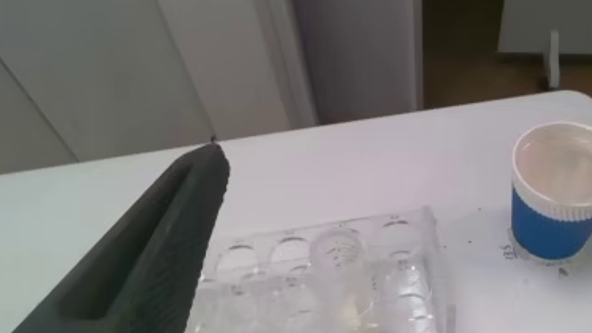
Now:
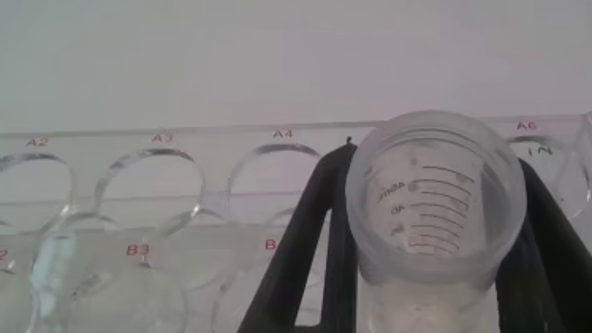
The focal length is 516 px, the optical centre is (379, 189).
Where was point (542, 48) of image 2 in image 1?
[433, 163]
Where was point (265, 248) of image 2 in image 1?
[289, 285]
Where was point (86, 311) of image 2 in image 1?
[209, 322]
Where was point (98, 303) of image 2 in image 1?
[215, 318]
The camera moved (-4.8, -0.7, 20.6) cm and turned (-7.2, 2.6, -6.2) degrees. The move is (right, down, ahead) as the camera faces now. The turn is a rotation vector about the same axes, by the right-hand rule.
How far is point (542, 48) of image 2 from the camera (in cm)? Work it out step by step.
Same point in image 1: (433, 163)
Lens distortion: small
With the camera's turn undone = (433, 163) rotated by (7.2, -2.6, 6.2) degrees = (416, 102)
Shift in x = 416 − 542 = -126 px
Pixels from centre = 416 − 379 = 37 px
Depth = (focal length × move right − pixels from centre × move ahead) ÷ shift = (516 × (-4.8) − 37 × 20.6) ÷ (-126) = (-2476.8 − 762.2) ÷ (-126) = -3239 ÷ (-126) = 25.7 cm
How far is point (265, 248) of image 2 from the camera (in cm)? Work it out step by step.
Same point in image 1: (289, 285)
Lens distortion: small
With the camera's turn undone = (289, 285) rotated by (7.2, -2.6, 6.2) degrees = (260, 208)
Shift in y = 208 − 248 = -40 px
Pixels from centre = 208 − 189 = 19 px
Depth = (focal length × move down − pixels from centre × move ahead) ÷ shift = (516 × (-0.7) − 19 × 20.6) ÷ (-40) = (-361.2 − 391.4) ÷ (-40) = -752.6 ÷ (-40) = 18.8 cm
